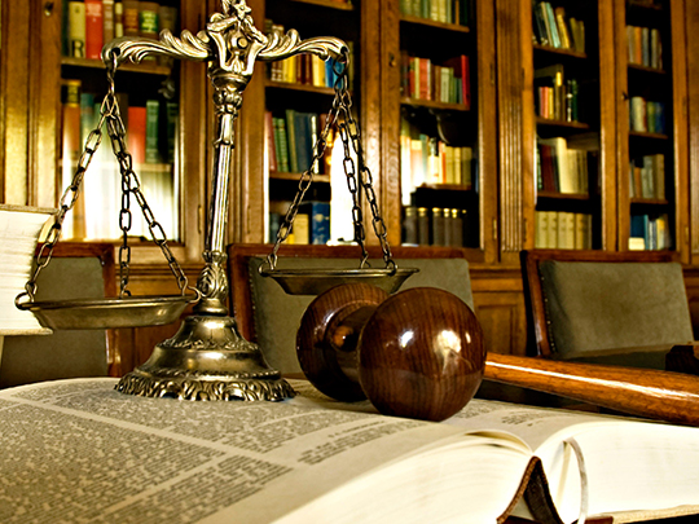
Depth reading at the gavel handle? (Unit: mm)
471 millimeters.
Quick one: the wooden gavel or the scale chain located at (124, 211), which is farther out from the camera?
The scale chain.
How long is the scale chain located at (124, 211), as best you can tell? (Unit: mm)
168 millimeters.
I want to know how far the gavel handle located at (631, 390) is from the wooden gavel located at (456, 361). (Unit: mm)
103 millimeters.
